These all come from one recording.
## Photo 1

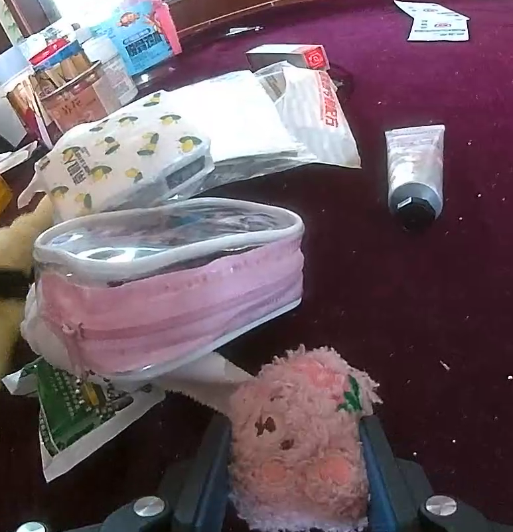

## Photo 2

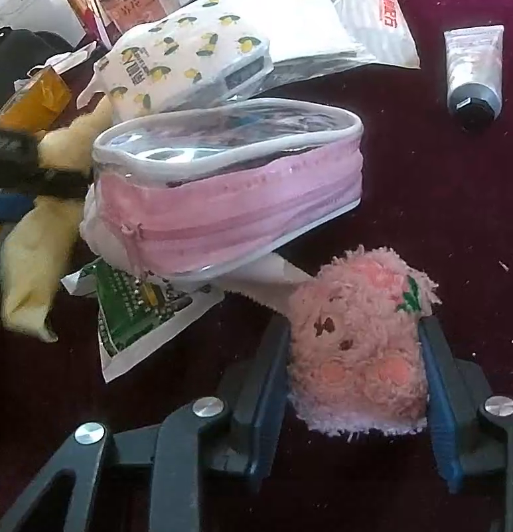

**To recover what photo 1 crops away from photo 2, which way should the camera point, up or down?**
down

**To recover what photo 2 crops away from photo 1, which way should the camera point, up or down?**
up

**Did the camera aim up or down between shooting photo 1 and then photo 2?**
down

